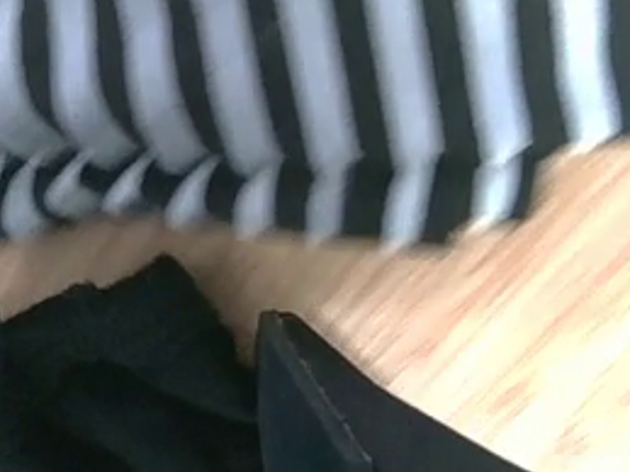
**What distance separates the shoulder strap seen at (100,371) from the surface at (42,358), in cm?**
1.0 cm

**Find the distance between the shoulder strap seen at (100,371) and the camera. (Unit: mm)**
I'd say 159 mm.

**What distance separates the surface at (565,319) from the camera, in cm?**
Roughly 15.5 cm from the viewpoint.

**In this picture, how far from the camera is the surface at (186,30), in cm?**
That's 12.4 cm.

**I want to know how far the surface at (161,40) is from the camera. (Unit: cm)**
12.4 cm or so.

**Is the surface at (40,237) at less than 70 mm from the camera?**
no

